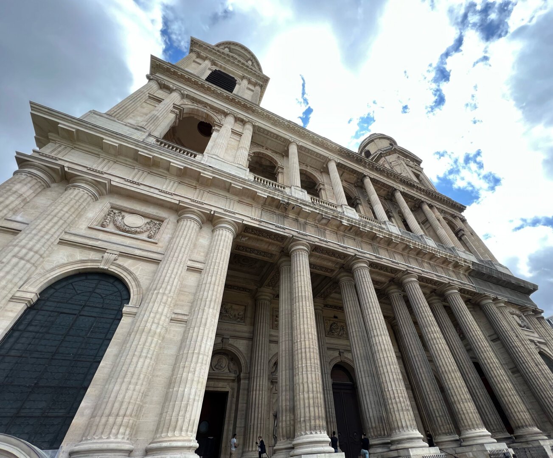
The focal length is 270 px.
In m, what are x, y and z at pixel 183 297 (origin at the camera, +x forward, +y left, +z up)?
(7.86, 2.75, -2.03)

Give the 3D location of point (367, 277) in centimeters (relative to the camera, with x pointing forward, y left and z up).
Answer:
(1148, -391, -209)

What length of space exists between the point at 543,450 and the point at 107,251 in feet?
53.4

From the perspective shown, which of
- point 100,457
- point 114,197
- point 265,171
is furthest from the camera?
point 265,171

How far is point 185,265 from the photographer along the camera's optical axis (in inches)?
324

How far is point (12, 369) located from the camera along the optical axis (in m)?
5.60

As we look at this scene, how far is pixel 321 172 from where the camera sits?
18531 millimetres

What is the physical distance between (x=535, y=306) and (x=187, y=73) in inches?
1060

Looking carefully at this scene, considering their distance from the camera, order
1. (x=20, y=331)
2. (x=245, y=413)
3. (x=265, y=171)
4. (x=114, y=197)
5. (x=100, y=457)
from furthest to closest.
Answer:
1. (x=265, y=171)
2. (x=245, y=413)
3. (x=114, y=197)
4. (x=20, y=331)
5. (x=100, y=457)

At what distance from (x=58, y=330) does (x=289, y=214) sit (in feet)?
27.6

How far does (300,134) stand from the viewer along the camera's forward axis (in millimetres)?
17953

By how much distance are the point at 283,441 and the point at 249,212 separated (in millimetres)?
7470

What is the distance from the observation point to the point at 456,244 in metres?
19.6

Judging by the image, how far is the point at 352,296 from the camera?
11.9 metres

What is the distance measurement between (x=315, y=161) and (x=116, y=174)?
1248 centimetres

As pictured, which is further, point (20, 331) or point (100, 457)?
point (20, 331)

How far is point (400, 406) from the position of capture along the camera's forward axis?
27.9 feet

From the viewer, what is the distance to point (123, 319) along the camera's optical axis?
6.89 metres

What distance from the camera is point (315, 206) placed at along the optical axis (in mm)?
12227

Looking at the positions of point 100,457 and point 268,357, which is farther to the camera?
point 268,357

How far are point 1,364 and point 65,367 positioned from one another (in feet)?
3.64

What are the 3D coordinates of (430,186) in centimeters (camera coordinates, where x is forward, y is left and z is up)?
(2666, -1543, 422)

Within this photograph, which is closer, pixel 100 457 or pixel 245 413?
pixel 100 457
